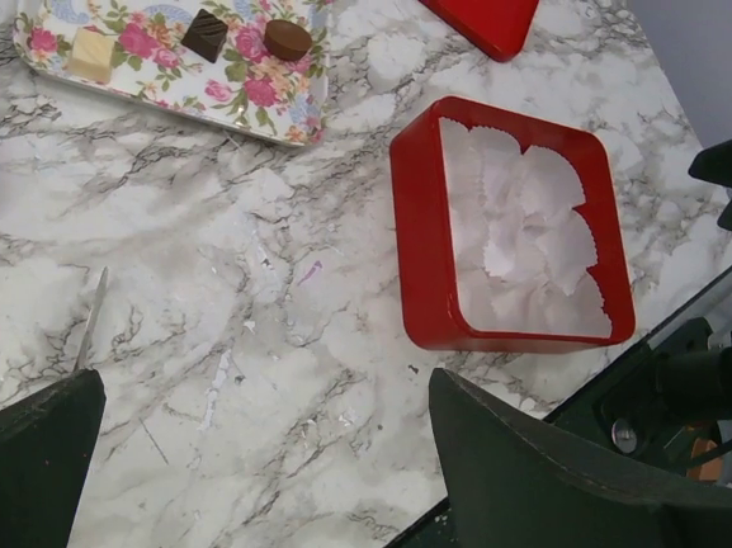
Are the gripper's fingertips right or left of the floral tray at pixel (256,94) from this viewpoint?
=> right
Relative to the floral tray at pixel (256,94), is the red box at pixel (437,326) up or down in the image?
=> down
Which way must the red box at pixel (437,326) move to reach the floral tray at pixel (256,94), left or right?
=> left
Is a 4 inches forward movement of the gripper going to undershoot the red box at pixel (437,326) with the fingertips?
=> yes
